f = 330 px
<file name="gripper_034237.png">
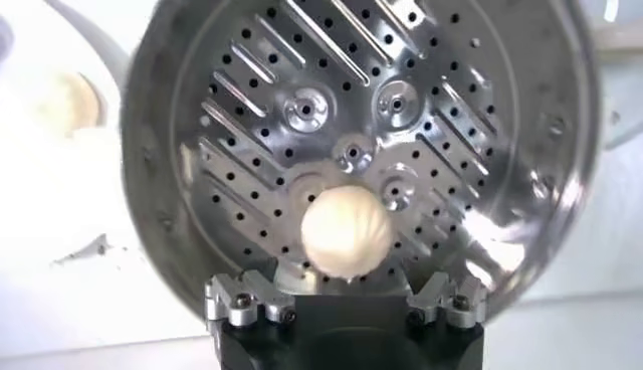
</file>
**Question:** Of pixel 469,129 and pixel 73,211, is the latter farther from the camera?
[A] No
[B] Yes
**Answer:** B

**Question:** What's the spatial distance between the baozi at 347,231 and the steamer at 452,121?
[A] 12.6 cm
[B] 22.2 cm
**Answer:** A

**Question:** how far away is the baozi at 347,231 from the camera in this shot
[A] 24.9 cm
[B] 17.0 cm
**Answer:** A

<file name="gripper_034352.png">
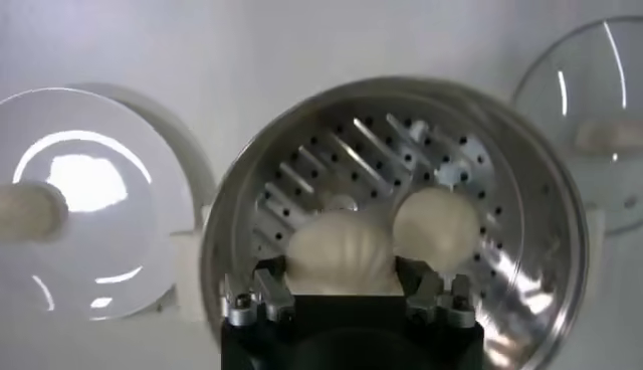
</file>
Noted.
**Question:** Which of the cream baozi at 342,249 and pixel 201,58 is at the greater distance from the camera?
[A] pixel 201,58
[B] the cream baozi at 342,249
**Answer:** A

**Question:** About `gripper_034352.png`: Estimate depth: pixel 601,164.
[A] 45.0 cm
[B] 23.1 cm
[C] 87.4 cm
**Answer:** A

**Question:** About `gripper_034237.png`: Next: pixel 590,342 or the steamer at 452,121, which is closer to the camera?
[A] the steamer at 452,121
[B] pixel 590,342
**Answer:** A

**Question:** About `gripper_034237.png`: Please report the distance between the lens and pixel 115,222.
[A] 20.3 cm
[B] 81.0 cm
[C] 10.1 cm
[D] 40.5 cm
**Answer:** D

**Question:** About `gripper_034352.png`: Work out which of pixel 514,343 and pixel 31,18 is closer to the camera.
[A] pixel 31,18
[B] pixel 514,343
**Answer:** B

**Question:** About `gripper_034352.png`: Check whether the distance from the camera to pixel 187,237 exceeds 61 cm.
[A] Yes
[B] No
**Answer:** B

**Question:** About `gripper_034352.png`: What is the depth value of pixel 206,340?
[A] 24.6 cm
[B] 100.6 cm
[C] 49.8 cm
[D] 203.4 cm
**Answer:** C

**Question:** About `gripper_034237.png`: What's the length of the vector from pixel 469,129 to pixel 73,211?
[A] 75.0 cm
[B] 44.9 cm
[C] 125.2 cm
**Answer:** B

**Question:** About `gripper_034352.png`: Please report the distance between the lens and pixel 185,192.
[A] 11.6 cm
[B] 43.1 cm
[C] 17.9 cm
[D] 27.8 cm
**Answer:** B

